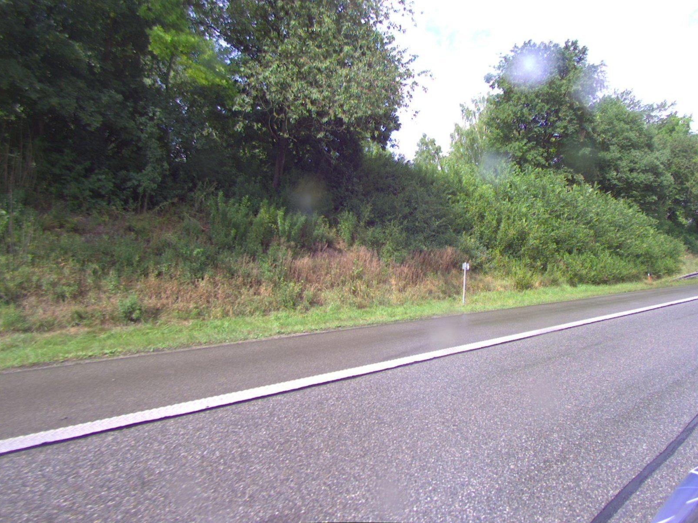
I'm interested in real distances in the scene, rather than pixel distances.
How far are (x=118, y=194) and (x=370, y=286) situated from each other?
8.15 m

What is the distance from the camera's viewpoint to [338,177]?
770 inches

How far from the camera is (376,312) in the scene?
1264 cm

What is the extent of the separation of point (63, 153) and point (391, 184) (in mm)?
13394

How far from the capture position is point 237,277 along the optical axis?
474 inches

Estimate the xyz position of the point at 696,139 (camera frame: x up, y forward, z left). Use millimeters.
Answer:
(12142, 43882, -35827)

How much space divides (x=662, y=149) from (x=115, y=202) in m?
45.0

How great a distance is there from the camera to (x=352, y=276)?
14.6 m

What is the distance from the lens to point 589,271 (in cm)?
2437

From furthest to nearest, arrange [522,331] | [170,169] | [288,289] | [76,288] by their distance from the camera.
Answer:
[170,169], [288,289], [76,288], [522,331]

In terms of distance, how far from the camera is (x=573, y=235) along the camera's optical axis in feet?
80.4

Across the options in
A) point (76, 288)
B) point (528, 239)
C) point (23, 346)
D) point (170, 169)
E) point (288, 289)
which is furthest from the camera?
point (528, 239)

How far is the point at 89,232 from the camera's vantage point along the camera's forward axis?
1152 cm

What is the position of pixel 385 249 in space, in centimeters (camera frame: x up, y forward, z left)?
(46, 1673, -141)

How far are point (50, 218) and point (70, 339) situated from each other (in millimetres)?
4455

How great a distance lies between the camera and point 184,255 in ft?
38.7

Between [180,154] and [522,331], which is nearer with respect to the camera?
[522,331]

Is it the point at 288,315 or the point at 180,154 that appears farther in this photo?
the point at 180,154

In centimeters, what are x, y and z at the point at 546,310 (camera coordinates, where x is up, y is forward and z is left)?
(-136, 1223, -563)

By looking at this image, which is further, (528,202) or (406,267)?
(528,202)

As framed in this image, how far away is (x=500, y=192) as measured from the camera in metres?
22.2

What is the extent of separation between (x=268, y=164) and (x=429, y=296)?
8.84 metres

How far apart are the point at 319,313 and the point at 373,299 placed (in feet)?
8.66
